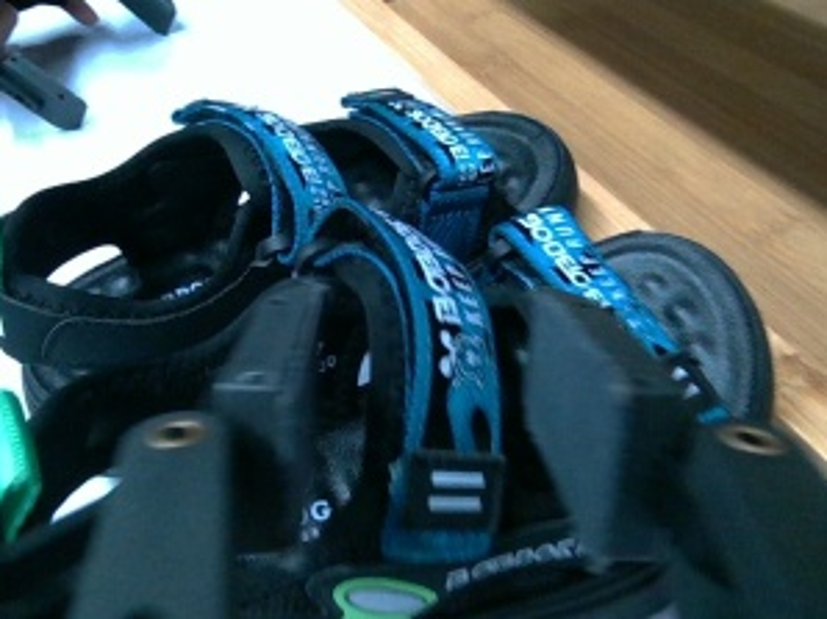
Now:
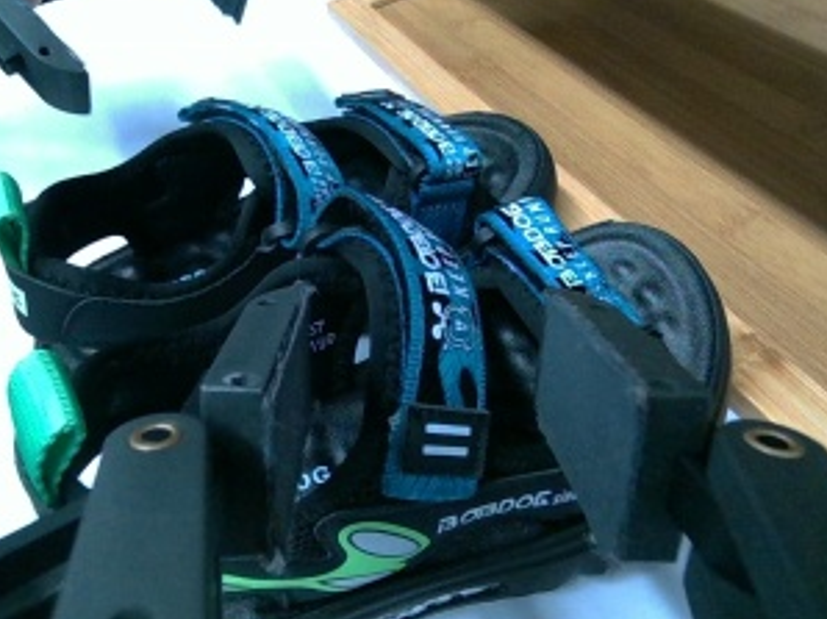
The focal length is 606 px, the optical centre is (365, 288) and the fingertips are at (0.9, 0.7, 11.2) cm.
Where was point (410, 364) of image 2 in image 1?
[414, 403]
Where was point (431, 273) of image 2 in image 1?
[440, 298]
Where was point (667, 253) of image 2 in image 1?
[700, 267]
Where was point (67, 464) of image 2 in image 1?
[23, 520]
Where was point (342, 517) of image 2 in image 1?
[337, 575]
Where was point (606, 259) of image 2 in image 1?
[633, 273]
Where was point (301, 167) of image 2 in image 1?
[299, 175]
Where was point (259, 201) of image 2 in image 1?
[254, 211]
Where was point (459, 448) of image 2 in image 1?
[470, 498]
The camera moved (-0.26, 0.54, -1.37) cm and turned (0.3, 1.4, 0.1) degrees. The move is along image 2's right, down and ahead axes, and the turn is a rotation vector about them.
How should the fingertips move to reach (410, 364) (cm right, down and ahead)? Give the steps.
Same point in image 1: (414, 403)
Lens distortion: small
With the camera's turn undone = (414, 403) rotated by (-0.3, -1.4, -0.1) degrees = (399, 406)
Disparity in y = 406 - 364 = 42 px
Pixels from centre = 406 - 288 = 118 px
Depth = (focal length × move down - pixels from centre × move ahead) / disparity = (606 × 0.54 - 118 × (-1.37)) / 42 = (327.24 - (-161.66)) / 42 = 488.9 / 42 = 11.6 cm
Right of the camera = (x - centre x) × depth / focal length = (410 - 365) × 11.6 / 606 = 0.9 cm
Down from the camera = (y - centre y) × depth / focal length = (364 - 288) × 11.6 / 606 = 1.5 cm
Offset = (right, down, depth) - fingertips = (0.9, 1.5, 11.6) - (0.9, 0.7, 11.2) = (0.0, 0.8, 0.4) cm
Between the fingers? yes
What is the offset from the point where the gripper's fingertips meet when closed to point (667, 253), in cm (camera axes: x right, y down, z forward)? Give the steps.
Same point in image 1: (700, 267)
Lens distortion: small
With the camera's turn undone = (700, 267) rotated by (-0.3, -1.4, -0.1) degrees = (681, 270)
Disparity in y = 270 - 253 = 17 px
Pixels from centre = 270 - 288 = -18 px
Depth = (focal length × move down - pixels from centre × move ahead) / disparity = (606 × 0.54 - (-18) × (-1.37)) / 17 = (327.24 - 24.66) / 17 = 302.58 / 17 = 17.8 cm
Right of the camera = (x - centre x) × depth / focal length = (667 - 365) × 17.8 / 606 = 8.9 cm
Down from the camera = (y - centre y) × depth / focal length = (253 - 288) × 17.8 / 606 = -1.0 cm
Offset = (right, down, depth) - fingertips = (8.9, -1.0, 17.8) - (0.9, 0.7, 11.2) = (8.0, -1.7, 6.6) cm
Between the fingers? no
